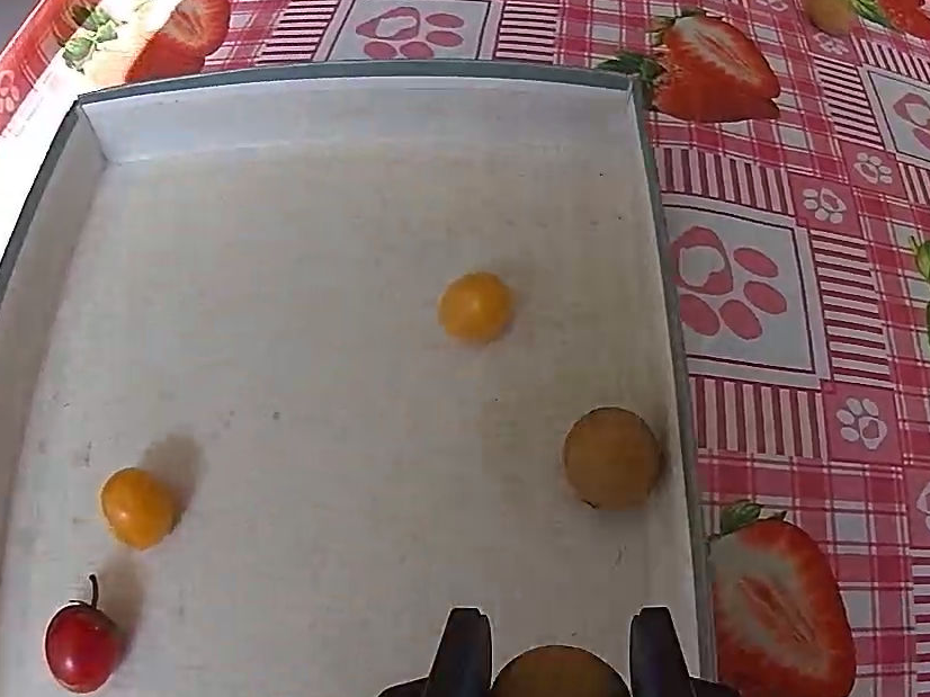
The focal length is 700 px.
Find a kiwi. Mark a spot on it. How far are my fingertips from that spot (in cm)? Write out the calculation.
Where the fingertips would meet: at (559, 632), depth ≈ 13.1 cm
Kiwi: at (613, 450), depth ≈ 18.0 cm
Forward = object depth - fingertip depth = 18.0 - 13.1 = 4.9 cm
Right of the fingertips ≈ 1.4 cm
Down from the fingertips ≈ -3.5 cm
Total distance = √(forward² + right² + down²) = √(4.9² + 1.4² + (-3.5)²) = 6.2 cm
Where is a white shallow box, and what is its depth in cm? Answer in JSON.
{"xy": [231, 258], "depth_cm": 20.7}
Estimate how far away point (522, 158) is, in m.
0.23
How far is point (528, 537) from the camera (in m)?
0.19
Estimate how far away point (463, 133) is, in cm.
23.3
